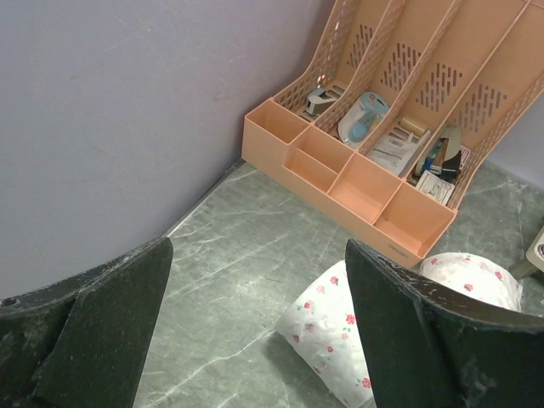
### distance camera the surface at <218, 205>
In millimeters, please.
approx. 507mm

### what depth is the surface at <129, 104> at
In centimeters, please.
approx. 30.6cm

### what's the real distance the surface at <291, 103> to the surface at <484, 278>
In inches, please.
approx. 16.2in

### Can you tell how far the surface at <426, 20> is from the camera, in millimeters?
approx. 549mm

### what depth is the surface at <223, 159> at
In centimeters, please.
approx. 53.4cm

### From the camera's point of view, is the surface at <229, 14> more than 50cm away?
no

